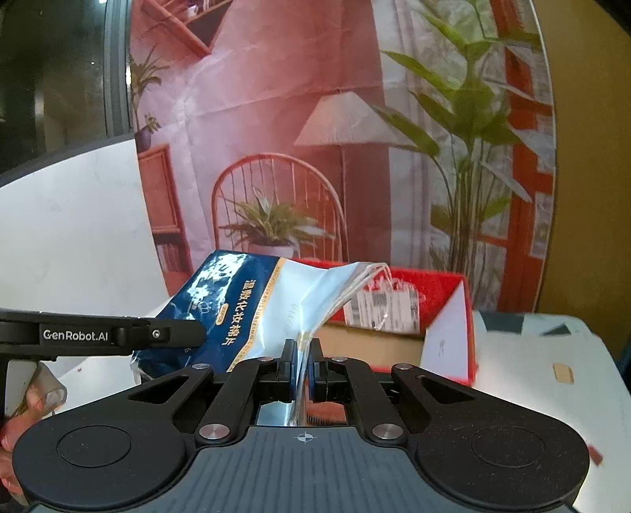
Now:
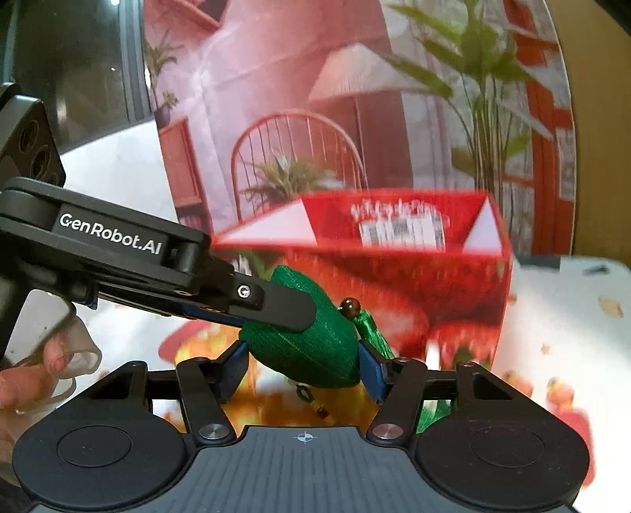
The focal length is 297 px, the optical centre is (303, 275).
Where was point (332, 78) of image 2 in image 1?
[321, 125]
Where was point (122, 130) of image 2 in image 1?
[101, 146]
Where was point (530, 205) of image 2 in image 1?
[500, 263]
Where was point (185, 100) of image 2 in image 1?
[168, 126]
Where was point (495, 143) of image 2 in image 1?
[474, 204]
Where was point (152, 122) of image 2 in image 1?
[132, 142]
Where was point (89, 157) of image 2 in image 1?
[65, 170]
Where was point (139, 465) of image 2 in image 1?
on the gripper
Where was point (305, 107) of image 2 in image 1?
[291, 152]
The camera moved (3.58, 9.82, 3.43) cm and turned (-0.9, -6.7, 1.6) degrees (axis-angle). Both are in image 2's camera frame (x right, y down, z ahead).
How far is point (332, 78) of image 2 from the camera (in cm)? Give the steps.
Same point in image 1: (321, 125)
Lens distortion: too large to triangulate
Depth ~ 58.0 cm
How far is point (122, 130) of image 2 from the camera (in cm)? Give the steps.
Same point in image 1: (101, 146)
Lens distortion: too large to triangulate
Depth ~ 100.8 cm
